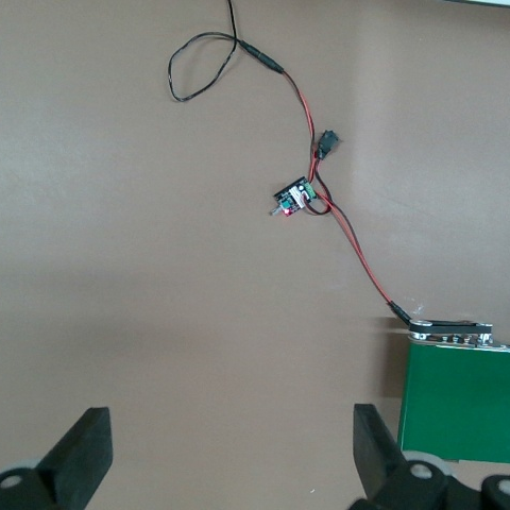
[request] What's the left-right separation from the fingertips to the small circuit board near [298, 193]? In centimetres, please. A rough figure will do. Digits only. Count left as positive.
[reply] -6
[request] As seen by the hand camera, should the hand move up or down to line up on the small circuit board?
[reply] up
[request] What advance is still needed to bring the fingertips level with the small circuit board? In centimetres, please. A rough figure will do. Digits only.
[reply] 41
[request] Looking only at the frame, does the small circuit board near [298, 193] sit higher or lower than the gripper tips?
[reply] higher
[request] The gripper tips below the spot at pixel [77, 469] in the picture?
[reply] no
